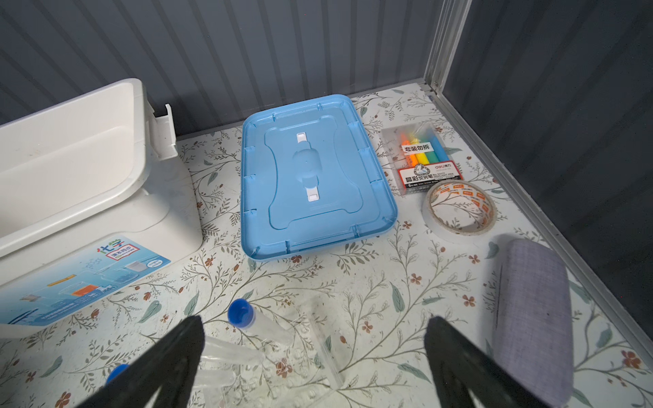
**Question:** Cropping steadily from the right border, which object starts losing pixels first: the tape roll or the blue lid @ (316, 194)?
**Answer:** the tape roll

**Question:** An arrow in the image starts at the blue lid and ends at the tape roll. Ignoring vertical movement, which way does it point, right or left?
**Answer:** right

